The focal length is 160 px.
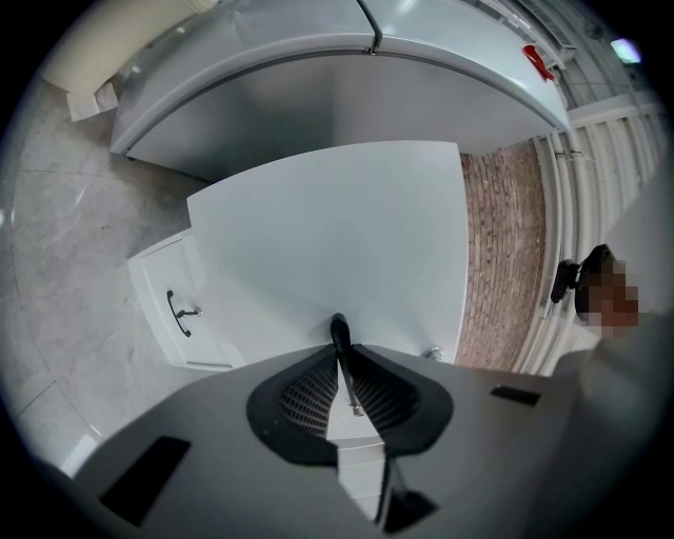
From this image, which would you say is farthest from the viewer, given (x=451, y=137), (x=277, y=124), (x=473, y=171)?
(x=473, y=171)

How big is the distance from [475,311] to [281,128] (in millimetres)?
1457

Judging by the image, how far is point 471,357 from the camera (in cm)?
101.5

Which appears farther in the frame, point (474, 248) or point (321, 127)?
point (474, 248)

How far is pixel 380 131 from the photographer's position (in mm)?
461

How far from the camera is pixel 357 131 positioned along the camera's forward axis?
1.494ft

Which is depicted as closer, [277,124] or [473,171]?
[277,124]

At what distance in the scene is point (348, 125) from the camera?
416mm

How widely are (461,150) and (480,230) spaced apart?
1.600 feet

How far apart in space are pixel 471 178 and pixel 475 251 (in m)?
0.444

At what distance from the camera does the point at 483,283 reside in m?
0.860

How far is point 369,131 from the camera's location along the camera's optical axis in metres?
0.460

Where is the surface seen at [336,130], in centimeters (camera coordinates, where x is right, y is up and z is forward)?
(-0.8, 46.5, 43.5)

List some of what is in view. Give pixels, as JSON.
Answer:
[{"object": "thin dark handle", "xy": [340, 335]}]

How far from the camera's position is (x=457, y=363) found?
3.341 feet

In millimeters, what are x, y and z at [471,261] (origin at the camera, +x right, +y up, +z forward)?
(821, 41, 821)

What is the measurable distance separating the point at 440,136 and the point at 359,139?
34.7cm

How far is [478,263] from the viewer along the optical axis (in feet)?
2.711
